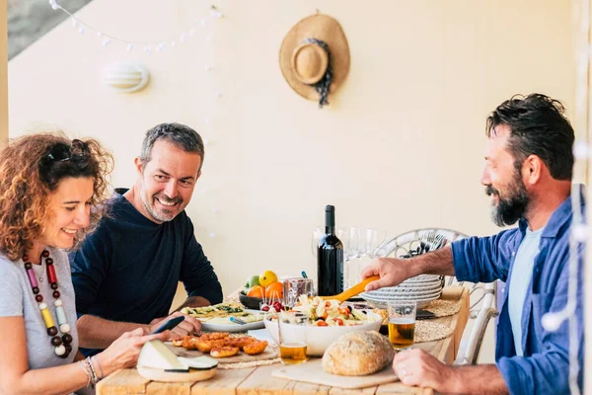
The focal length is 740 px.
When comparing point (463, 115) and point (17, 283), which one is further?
point (463, 115)

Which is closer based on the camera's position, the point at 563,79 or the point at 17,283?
the point at 17,283

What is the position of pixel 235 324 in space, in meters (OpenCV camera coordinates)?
(-0.17, 0.35, 2.02)

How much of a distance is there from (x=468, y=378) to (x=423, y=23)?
2.90m

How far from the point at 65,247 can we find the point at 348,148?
2.53 m

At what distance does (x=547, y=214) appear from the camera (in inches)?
78.4

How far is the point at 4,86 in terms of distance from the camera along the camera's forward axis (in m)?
2.67

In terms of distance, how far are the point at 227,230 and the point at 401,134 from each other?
1.16m

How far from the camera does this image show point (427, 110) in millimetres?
4105

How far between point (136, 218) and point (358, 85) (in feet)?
6.59

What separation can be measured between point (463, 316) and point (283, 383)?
3.61ft

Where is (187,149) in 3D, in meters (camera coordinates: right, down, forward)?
(-0.37, -0.16, 2.52)

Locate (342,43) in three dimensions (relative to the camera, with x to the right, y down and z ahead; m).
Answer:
(0.26, -0.86, 4.17)

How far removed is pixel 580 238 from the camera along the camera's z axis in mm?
1128

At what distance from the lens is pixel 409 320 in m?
1.84

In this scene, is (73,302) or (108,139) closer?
(73,302)

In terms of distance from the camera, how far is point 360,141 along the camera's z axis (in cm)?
422

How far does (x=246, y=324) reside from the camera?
2025 millimetres

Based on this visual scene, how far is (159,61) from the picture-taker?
4426 millimetres

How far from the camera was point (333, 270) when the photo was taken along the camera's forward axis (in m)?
2.35

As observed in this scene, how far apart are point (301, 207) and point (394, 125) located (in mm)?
711
